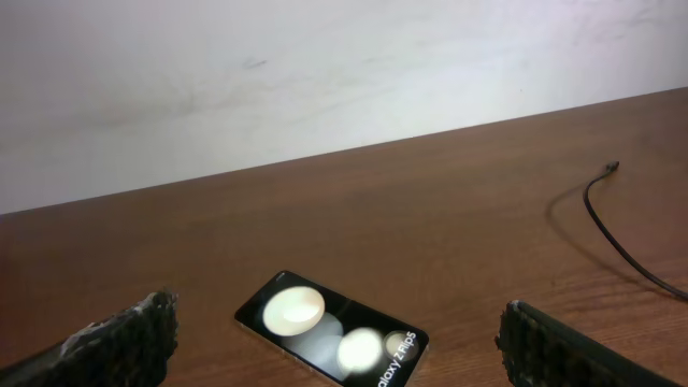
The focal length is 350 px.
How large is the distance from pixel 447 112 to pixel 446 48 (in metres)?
0.107

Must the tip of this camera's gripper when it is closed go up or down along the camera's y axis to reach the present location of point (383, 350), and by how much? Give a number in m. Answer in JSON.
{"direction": "down", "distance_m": 0.088}

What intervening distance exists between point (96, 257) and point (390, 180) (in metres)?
0.411

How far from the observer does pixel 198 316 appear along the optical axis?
13.25 inches

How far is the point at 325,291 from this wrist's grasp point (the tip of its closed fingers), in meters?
0.246

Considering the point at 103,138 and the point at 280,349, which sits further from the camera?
the point at 103,138

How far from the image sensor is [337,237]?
1.362ft

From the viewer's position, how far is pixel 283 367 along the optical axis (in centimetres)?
27.7

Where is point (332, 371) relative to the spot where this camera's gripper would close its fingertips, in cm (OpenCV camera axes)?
(-0.8, 10.1, 16.8)

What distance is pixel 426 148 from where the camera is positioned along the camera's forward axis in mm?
590

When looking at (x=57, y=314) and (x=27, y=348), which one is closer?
(x=27, y=348)

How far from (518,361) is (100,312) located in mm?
412

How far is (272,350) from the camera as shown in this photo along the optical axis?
0.292 meters

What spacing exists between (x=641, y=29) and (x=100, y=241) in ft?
3.021

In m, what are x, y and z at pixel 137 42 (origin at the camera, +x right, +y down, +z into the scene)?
(-0.304, -0.222, 0.506)

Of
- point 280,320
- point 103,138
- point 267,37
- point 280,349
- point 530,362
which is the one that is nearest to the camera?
point 530,362

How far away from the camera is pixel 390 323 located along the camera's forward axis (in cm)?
29.1

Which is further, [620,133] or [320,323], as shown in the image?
[620,133]

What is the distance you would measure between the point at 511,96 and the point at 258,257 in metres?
0.516

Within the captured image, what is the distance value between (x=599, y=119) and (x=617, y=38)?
0.146m

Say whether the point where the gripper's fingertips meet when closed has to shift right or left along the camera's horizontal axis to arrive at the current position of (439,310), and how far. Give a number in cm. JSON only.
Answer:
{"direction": "right", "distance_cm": 8.3}

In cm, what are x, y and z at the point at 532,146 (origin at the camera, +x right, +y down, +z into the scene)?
(29.1, -7.3, 53.7)

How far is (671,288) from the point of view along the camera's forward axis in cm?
28.4

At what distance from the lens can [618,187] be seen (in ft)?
1.363

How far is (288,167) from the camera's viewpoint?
1.993 feet

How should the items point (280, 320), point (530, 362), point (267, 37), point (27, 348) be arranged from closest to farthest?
point (530, 362), point (280, 320), point (27, 348), point (267, 37)

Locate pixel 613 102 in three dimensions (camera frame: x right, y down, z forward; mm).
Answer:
(497, -169, 640)
